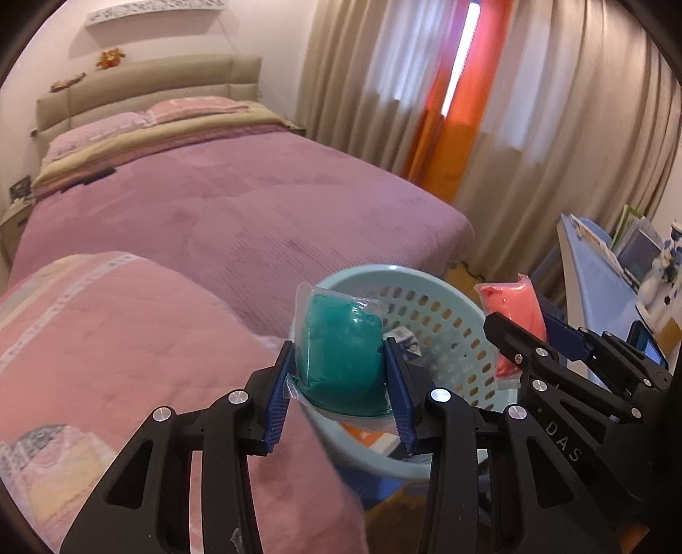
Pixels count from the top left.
Is the point at (369,63) located more distant from the camera compared to the point at (539,390)? (yes/no)
Answer: Yes
Tell me the distance between the camera and the point at (424,407). Tell me briefly.
Answer: It's 7.2 centimetres away.
What's the range from the camera to the point at (261,436)? Tell me briefly.
Answer: About 6.1 centimetres from the camera.
What is the distance between the camera and the point at (283,220)? Tell me briefly.
Answer: Depth: 69.7 centimetres.
Please report the distance between the lens and the point at (541,199). Tell me briefly.
Answer: It's 116.7 centimetres away.
Give me the depth of the point at (157,248). Tell me briefly.
Answer: That's 51.5 centimetres.
Next, the distance between the point at (261,436) and the point at (539,390). Tell me briefly.
Answer: Looks like 9.3 centimetres.
How far off is the point at (424,407) from the point at (541,199)? Tell me briefly.
Answer: Best guess: 168.2 centimetres.
